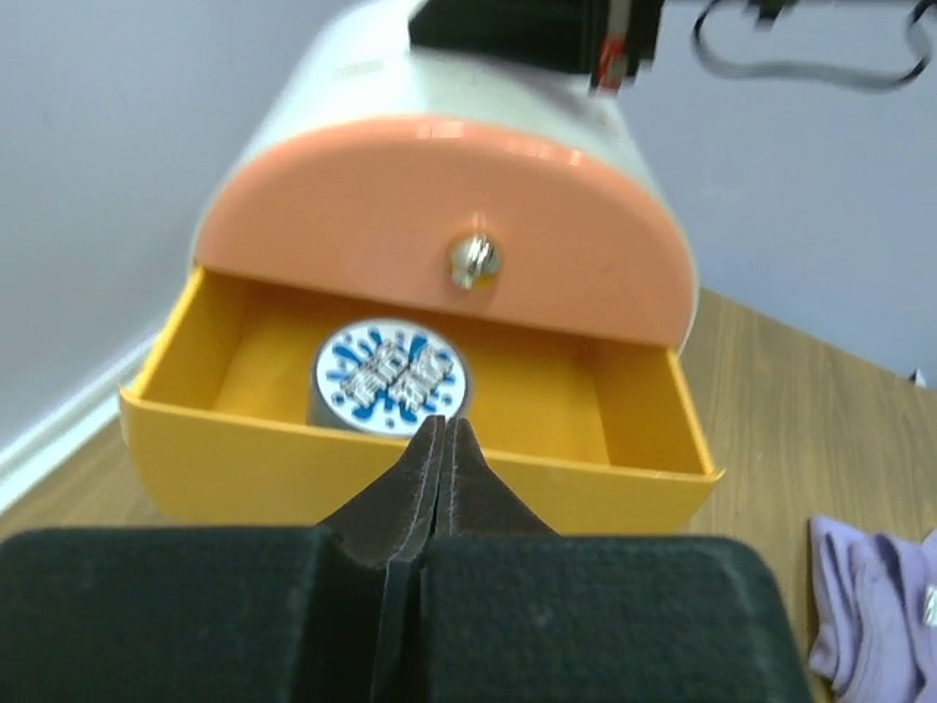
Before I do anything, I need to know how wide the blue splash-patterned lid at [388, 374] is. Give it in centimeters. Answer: Roughly 5.9 cm
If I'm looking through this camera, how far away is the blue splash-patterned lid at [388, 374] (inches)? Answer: Roughly 8.8 in
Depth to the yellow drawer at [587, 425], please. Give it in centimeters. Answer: Roughly 32.4 cm
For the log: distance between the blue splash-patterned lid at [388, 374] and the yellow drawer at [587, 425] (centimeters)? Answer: Roughly 14.3 cm
